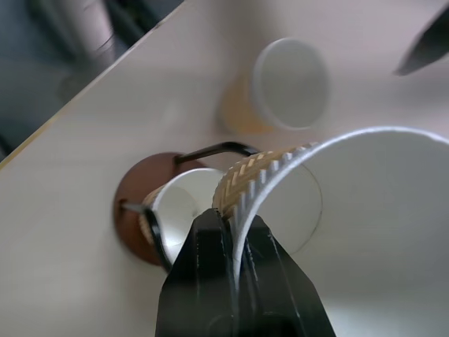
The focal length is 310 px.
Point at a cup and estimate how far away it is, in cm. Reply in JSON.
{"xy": [264, 96], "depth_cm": 24.0}
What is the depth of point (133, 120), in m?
0.282
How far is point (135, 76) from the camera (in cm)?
28.6
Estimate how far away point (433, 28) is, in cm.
15.8
